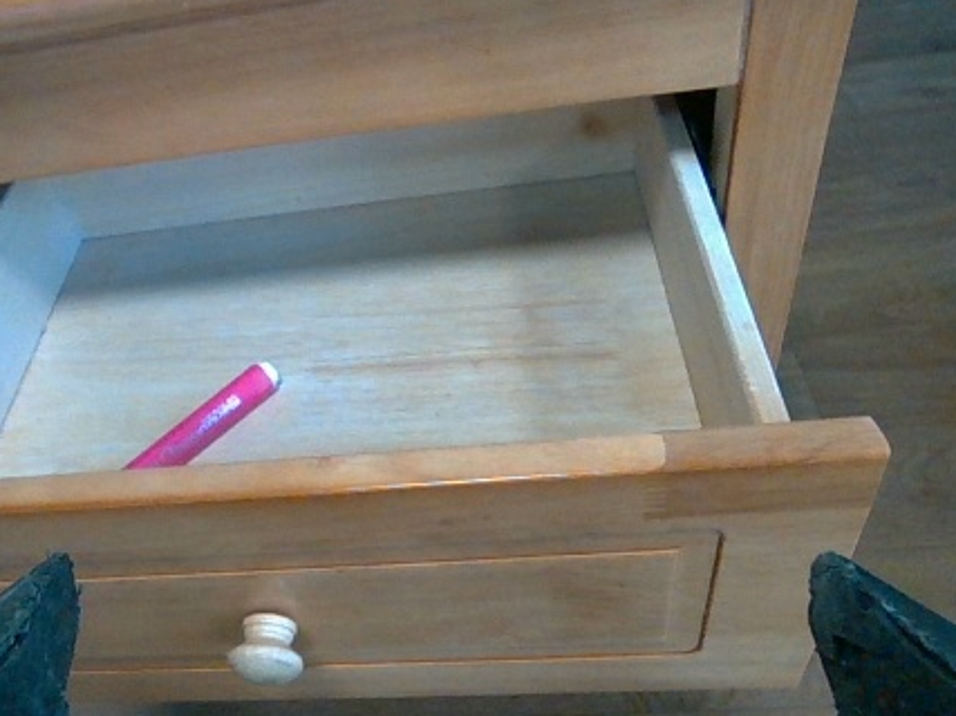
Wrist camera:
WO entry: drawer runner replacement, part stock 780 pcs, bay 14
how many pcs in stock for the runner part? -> The work order lists 780 pcs in stock.
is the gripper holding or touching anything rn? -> Nothing, it's empty
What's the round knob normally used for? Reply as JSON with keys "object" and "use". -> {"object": "round knob", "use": "pulling open or pushing shut what it's attached to"}
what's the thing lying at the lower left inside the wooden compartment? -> It's a pink marker with a white end.
How far would the fingers have to move in a straight line to touch the pink marker at pixel (207, 417)? Give it in inches. Tell me briefly. -> The gap is 12.7 inches.
Along the approach vector, what's the offset from the TCP to the round knob at pixel (267, 652)? Give it in inches. Tell me briefly. -> 5.1 inches in the pointing direction.
